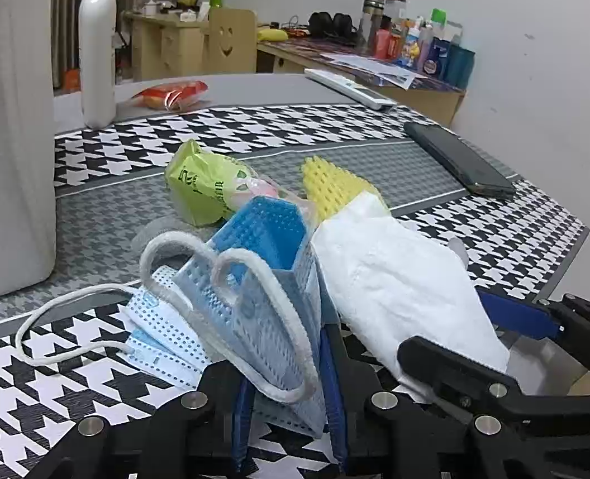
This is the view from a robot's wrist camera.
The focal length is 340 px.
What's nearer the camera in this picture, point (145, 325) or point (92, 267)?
point (145, 325)

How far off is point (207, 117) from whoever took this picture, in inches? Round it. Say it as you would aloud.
fourteen inches

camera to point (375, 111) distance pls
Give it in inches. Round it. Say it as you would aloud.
nineteen inches

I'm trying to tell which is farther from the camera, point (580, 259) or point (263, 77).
point (263, 77)

